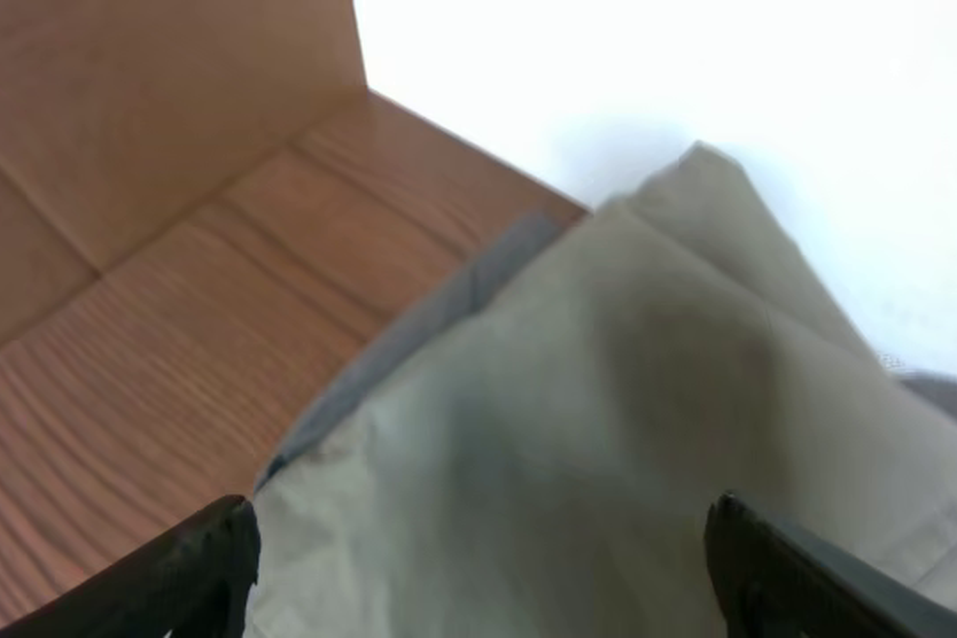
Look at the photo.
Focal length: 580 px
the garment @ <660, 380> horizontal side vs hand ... Right.
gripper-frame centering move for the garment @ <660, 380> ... Right by 7.4 cm / down by 5.7 cm.
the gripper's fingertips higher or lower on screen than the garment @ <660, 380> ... Lower.
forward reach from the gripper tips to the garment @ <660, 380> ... 13.5 cm.
